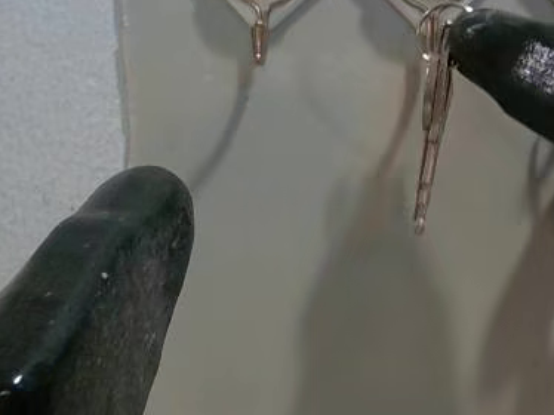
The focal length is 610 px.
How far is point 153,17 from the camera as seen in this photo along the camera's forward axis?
21.5cm

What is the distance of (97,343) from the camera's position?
0.219 feet

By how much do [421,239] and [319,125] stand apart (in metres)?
0.06

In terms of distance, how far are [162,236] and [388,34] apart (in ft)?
0.49

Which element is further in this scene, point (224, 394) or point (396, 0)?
point (224, 394)

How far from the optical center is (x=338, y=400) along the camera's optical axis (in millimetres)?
243

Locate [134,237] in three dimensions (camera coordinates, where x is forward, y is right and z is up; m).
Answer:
(0.077, -0.017, -0.004)

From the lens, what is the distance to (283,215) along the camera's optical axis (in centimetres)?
22.7

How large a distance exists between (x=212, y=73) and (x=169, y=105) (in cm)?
2.0

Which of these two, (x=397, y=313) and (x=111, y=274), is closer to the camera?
(x=111, y=274)

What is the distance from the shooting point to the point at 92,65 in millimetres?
222

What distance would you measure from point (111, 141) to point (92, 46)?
0.04 metres

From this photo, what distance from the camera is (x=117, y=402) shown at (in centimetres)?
7.5

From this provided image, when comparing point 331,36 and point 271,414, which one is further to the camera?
point 271,414

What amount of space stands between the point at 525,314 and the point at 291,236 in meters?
0.10

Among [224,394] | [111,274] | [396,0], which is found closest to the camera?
[111,274]

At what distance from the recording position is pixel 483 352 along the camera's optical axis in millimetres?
235

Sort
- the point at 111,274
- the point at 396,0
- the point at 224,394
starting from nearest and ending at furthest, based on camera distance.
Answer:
the point at 111,274 < the point at 396,0 < the point at 224,394

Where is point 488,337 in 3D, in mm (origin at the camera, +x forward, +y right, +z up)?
(234, 83, -51)

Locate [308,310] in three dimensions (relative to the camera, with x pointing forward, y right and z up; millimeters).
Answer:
(235, 13, -39)

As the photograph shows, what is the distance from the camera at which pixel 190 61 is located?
21.7cm

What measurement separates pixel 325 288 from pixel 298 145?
0.182 feet

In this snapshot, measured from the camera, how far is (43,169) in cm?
23.1
